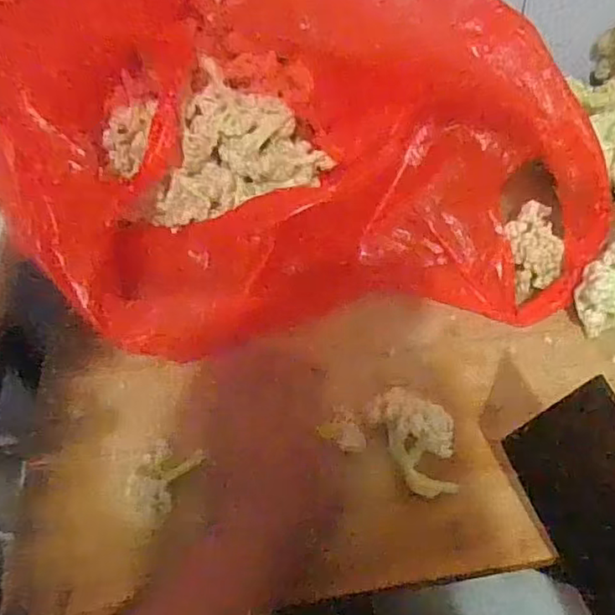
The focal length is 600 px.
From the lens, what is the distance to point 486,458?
453mm

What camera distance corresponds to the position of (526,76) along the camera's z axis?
19.19 inches

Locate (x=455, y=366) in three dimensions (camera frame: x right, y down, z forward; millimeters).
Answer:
(133, 53, 521)

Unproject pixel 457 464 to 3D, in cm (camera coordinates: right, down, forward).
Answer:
(11.9, 12.4, 45.3)

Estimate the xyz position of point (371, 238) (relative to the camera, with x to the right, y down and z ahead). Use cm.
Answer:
(6.1, -6.2, 55.4)

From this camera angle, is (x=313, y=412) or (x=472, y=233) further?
(x=472, y=233)

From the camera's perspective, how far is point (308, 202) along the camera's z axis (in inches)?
19.80

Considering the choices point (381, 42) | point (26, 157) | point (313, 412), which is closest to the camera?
point (26, 157)

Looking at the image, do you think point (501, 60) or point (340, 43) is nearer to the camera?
point (501, 60)

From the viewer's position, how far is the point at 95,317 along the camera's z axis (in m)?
0.425

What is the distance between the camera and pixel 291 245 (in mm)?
498

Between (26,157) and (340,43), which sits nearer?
(26,157)

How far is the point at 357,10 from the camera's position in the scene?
0.515 meters

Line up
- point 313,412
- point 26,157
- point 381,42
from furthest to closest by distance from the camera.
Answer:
point 381,42 > point 313,412 > point 26,157

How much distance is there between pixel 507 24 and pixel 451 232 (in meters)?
0.172

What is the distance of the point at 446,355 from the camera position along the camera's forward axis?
527 mm

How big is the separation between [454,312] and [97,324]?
30.3cm

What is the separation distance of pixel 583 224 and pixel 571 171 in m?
0.048

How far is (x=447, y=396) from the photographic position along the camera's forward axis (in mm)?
503

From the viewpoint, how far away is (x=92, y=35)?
45.3cm

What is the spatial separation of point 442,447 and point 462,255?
0.203m

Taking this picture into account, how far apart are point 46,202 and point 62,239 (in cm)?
2.5

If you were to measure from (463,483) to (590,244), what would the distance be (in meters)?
0.248
